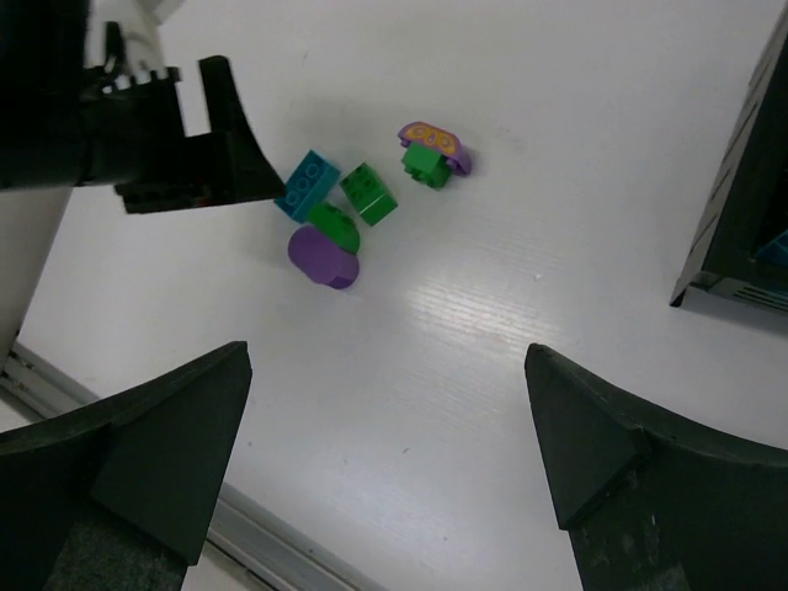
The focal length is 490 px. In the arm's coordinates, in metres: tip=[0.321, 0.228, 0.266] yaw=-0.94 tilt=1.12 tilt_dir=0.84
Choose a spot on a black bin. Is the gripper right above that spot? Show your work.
Black bin: pixel (739, 185)
Going straight down, the gripper lands at: (528, 379)
Offset right in the image ≈ 0.124 m
Offset up in the image ≈ 0.083 m
Image right, in the arm's axes = (cos(yaw), sin(yaw)) = (cos(-0.94), sin(-0.94)) = (0.590, -0.808)
Image up, in the arm's axes = (-sin(yaw), cos(yaw)) = (0.808, 0.590)
Move = offset right × image right + offset up × image up = 0.124 × (0.590, -0.808) + 0.083 × (0.808, 0.590) = (0.140, -0.051) m
Goal = tip + move = (0.321, 0.228) + (0.140, -0.051) = (0.461, 0.177) m
Distance to move = √(0.140² + (-0.051)²) = 0.149 m
Lined up (within 0.02 m)? 0.149 ≥ 0.02, so no
